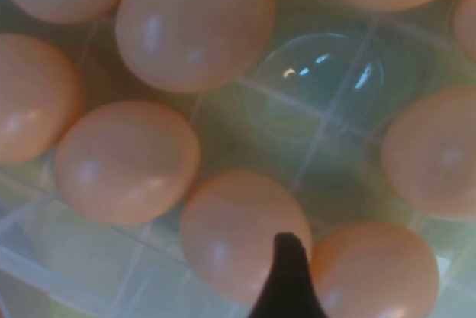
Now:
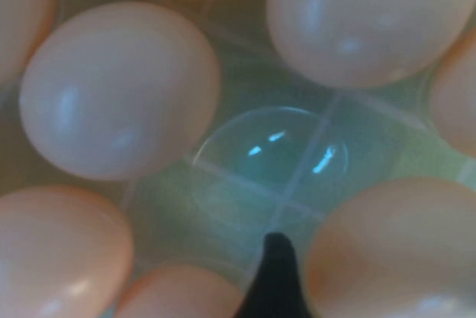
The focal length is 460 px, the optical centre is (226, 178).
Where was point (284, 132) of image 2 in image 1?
[328, 54]
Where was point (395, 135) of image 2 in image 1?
[426, 55]
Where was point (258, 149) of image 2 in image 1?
[307, 70]
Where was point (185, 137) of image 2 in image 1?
[246, 54]
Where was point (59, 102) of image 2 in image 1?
[149, 26]
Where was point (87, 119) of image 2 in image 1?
[170, 39]
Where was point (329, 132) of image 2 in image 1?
[367, 54]
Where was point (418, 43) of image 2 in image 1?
out of view
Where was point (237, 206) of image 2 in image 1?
[287, 122]
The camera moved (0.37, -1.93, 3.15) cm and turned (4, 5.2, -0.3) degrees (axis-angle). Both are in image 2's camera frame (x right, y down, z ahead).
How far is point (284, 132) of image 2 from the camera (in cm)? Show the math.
In image 1: (328, 54)
Lens distortion: small
Without the rotation = (328, 54) rotated by (-4, -5.2, 0.3) degrees = (284, 90)
Disparity in y = 90 − 132 = -42 px
Pixels from centre = 90 − 178 = -88 px
Depth = (focal length × move down − pixels from centre × move ahead) / disparity = (460 × (-1.93) − (-88) × 3.15) / (-42) = (-887.8 − (-277.2)) / (-42) = -610.6 / (-42) = 14.5 cm
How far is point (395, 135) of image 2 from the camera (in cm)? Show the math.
In image 1: (426, 55)
Lens distortion: small
Without the rotation = (426, 55) rotated by (-4, -5.2, 0.3) degrees = (376, 93)
Disparity in y = 93 − 135 = -42 px
Pixels from centre = 93 − 178 = -85 px
Depth = (focal length × move down − pixels from centre × move ahead) / disparity = (460 × (-1.93) − (-85) × 3.15) / (-42) = (-887.8 − (-267.75)) / (-42) = -620.05 / (-42) = 14.8 cm
